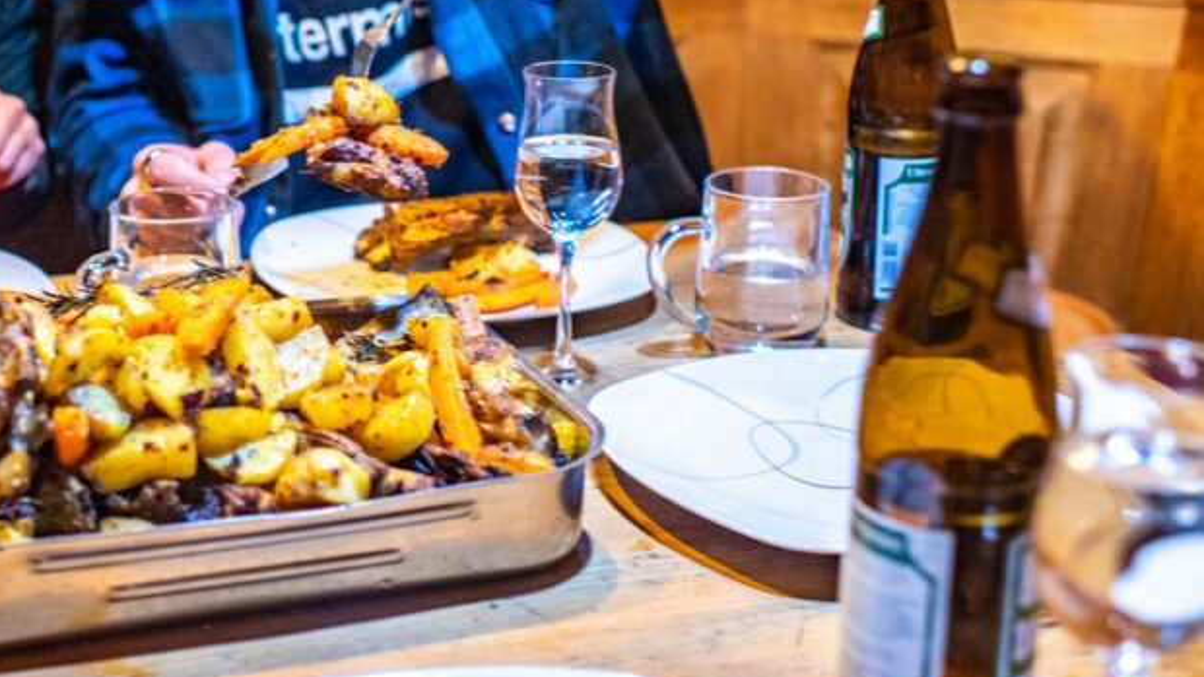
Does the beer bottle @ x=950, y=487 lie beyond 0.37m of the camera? Yes
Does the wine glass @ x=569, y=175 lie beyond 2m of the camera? No
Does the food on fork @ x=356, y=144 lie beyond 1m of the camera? Yes
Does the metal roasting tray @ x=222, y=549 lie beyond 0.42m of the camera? Yes
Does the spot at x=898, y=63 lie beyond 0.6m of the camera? Yes
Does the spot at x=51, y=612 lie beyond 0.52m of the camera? Yes
